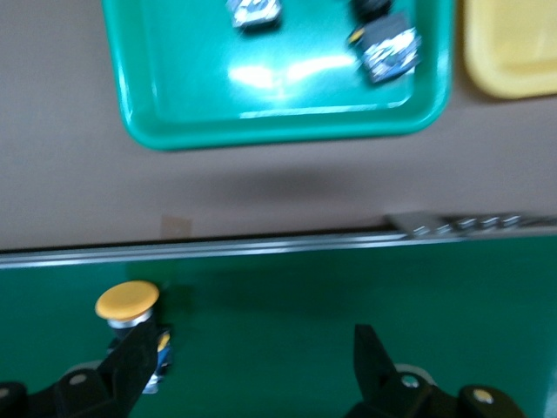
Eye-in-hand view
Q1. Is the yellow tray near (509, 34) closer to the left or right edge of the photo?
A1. right

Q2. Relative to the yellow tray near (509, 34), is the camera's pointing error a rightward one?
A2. no

